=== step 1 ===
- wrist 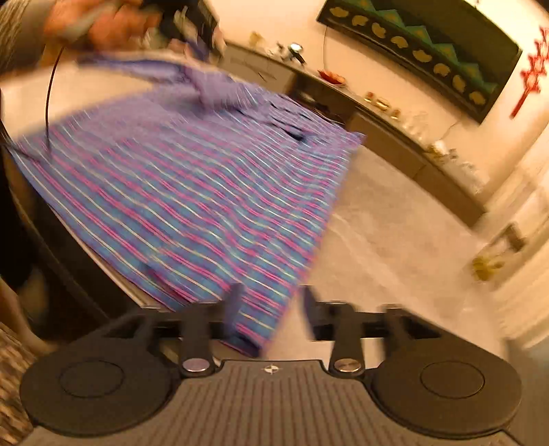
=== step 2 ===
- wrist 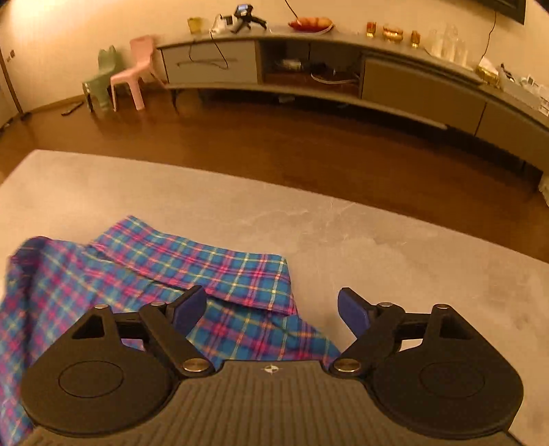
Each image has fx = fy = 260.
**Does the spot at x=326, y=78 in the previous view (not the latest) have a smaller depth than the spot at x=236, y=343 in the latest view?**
No

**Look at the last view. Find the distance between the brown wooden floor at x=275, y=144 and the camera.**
1.1 metres

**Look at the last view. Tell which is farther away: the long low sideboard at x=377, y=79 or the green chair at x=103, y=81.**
The green chair

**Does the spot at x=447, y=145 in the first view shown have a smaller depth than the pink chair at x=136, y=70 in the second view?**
No

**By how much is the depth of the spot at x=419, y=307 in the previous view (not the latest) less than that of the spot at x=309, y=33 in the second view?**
0.6 metres

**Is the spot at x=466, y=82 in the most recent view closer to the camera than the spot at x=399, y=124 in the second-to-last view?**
Yes

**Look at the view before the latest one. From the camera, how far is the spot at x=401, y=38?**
1.3 metres

